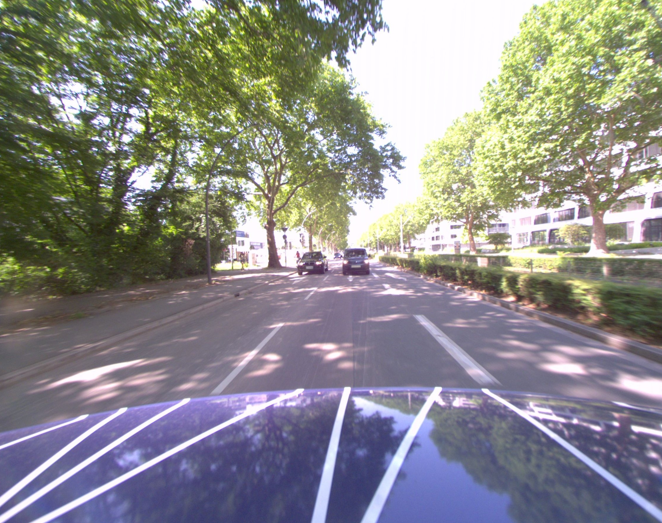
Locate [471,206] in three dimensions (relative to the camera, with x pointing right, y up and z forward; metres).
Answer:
(24.10, 9.26, 43.87)

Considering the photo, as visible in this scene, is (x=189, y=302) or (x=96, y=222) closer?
(x=189, y=302)

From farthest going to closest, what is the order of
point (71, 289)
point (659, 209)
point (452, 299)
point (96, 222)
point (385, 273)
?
point (659, 209) > point (385, 273) > point (96, 222) > point (71, 289) > point (452, 299)

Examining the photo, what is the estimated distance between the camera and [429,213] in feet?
156

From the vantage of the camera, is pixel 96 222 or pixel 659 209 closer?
pixel 96 222

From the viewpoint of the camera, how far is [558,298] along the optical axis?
5.64 meters

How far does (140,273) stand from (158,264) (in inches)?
41.0

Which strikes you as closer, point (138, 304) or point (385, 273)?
point (138, 304)

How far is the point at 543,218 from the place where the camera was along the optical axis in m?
53.9

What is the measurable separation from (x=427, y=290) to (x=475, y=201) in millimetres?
37939

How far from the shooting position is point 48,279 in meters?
10.1

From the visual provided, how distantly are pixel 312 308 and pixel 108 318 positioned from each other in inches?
211

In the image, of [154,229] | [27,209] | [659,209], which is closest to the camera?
[27,209]

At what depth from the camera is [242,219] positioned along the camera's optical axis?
104 ft

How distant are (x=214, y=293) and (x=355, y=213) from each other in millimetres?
38821

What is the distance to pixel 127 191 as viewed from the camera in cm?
1344

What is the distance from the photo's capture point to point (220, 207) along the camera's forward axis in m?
21.6

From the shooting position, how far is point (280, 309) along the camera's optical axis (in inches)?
329

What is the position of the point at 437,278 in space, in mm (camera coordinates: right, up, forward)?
(5681, -870, 13814)

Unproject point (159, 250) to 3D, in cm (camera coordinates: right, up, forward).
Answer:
(-1052, 70, 1738)

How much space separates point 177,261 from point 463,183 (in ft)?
154

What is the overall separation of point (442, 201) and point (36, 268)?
4580cm

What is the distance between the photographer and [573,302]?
5.16m
